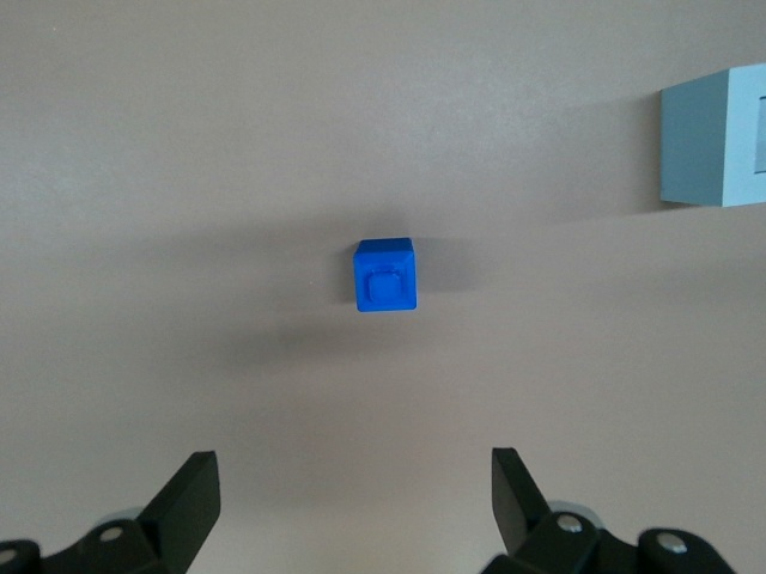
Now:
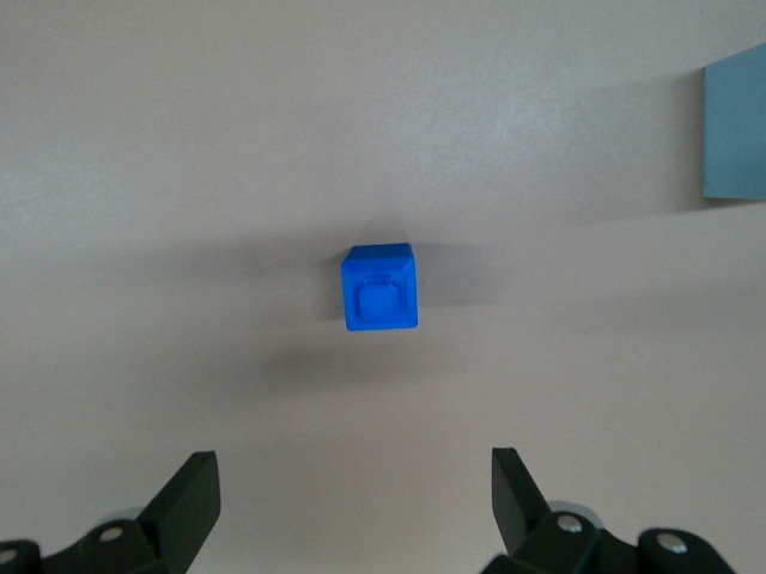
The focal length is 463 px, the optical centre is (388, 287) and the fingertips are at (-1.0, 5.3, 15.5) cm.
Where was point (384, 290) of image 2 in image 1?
[389, 278]
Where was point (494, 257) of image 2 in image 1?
[483, 250]
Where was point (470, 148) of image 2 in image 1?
[462, 157]
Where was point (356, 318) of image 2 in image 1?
[365, 301]
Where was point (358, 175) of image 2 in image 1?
[365, 179]
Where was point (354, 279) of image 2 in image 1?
[364, 269]
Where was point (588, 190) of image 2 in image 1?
[562, 194]
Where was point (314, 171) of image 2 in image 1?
[327, 175]
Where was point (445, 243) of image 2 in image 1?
[441, 238]
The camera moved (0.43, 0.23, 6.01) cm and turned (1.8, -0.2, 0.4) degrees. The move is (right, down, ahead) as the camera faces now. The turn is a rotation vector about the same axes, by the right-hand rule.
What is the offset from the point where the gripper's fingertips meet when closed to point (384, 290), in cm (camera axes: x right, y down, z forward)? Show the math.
Match in image 1: (389, 278)
Lens distortion: small
Corrected for the turn = (389, 278) rotated by (-1.8, 0.2, -0.4) degrees = (391, 293)
Parallax in x = 391 - 384 = 7 px, too small to triangulate
Estimated depth ≈ 27.6 cm
Right of the camera = (x - centre x) · depth / focal length = (384 - 388) · 27.6 / 463 = -0.2 cm
Down from the camera = (y - centre y) · depth / focal length = (290 - 287) · 27.6 / 463 = 0.2 cm
Offset = (right, down, depth) - fingertips = (-0.2, 0.2, 27.6) - (-1.0, 5.3, 15.5) = (0.8, -5.1, 12.1) cm
Would the fingertips close on that exact spot? no
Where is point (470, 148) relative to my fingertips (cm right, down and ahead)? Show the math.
Match in image 1: (462, 157)
Lens distortion: small
Corrected for the turn = (462, 157) rotated by (-1.8, 0.2, -0.4) degrees = (462, 172)
Parallax in y = 172 - 148 = 24 px
Pixels from centre = 172 - 287 = -115 px
Depth = (focal length · move down - pixels from centre · move ahead) / parallax = (463 · 0.23 - (-115) · 6.01) / 24 = (106.49 - (-691.15)) / 24 = 797.64 / 24 = 33.2 cm
Right of the camera = (x - centre x) · depth / focal length = (470 - 388) · 33.2 / 463 = 5.9 cm
Down from the camera = (y - centre y) · depth / focal length = (148 - 287) · 33.2 / 463 = -10.0 cm
Offset = (right, down, depth) - fingertips = (5.9, -10.0, 33.2) - (-1.0, 5.3, 15.5) = (6.9, -15.3, 17.7) cm
Would the fingertips close on that exact spot? no
